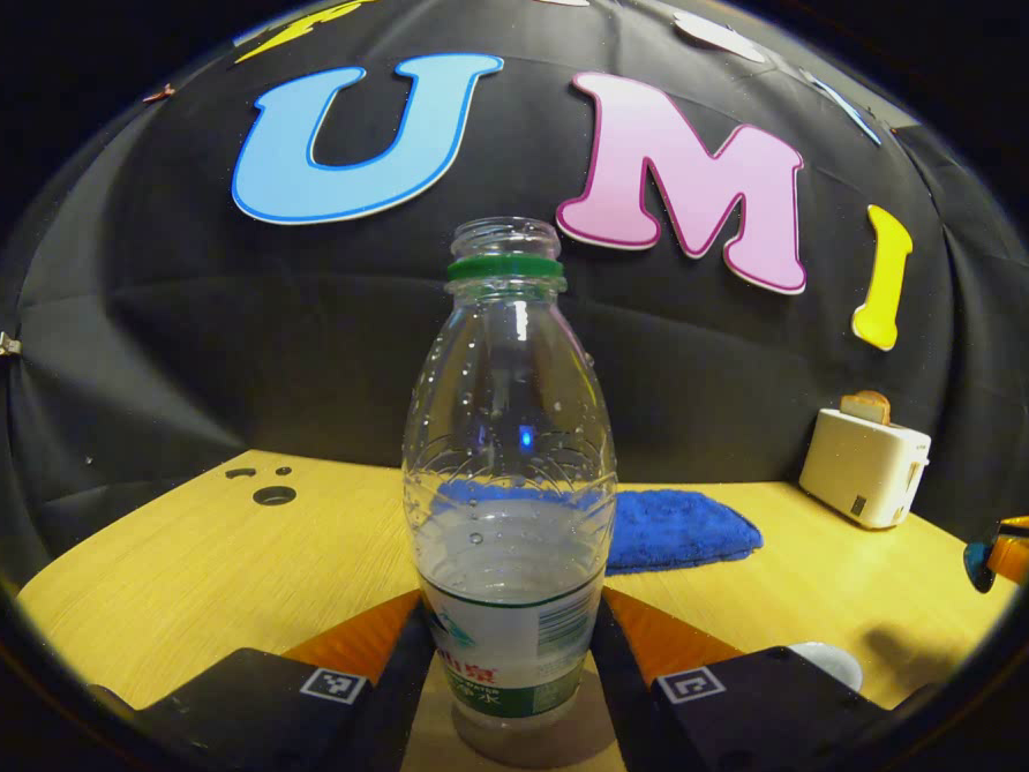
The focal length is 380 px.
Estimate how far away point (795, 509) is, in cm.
39.7
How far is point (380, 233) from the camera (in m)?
0.306
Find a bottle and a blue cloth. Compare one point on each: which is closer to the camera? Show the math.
Bottle: pixel (510, 451), depth ≈ 8.2 cm
Blue cloth: pixel (680, 529), depth ≈ 30.0 cm
Compare the depths: 8.2 < 30.0
Closer to the camera: bottle
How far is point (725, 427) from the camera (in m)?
0.436
